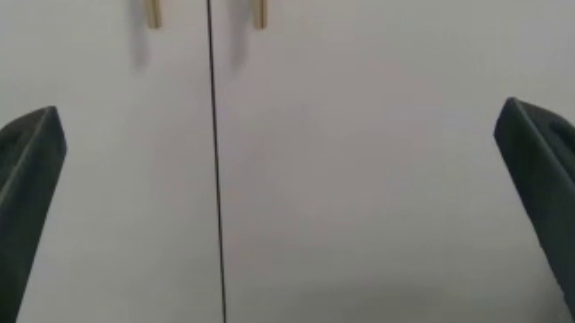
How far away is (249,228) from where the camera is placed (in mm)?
569

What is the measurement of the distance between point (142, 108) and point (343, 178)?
0.191 m

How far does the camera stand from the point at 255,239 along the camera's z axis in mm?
578

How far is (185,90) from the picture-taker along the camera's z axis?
1.545 feet

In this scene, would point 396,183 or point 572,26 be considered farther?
point 396,183

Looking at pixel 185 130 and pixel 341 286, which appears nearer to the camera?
pixel 185 130

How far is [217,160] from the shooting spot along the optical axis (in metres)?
0.516

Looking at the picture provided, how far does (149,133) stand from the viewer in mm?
493

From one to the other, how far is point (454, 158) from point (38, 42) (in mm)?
367

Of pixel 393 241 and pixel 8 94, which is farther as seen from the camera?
pixel 393 241

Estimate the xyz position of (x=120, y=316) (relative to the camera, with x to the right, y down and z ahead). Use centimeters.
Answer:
(-18.5, 17.1, 63.5)

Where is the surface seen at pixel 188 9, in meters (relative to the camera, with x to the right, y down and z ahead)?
(-0.075, -0.113, 0.430)

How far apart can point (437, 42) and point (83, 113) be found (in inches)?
11.50

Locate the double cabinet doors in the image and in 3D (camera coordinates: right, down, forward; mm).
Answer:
(205, 33), at (-64, -98, 442)

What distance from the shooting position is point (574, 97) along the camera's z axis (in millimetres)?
513

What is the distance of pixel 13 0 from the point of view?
41.2 cm

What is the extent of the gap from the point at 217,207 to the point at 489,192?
0.841ft

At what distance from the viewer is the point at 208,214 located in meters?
0.552
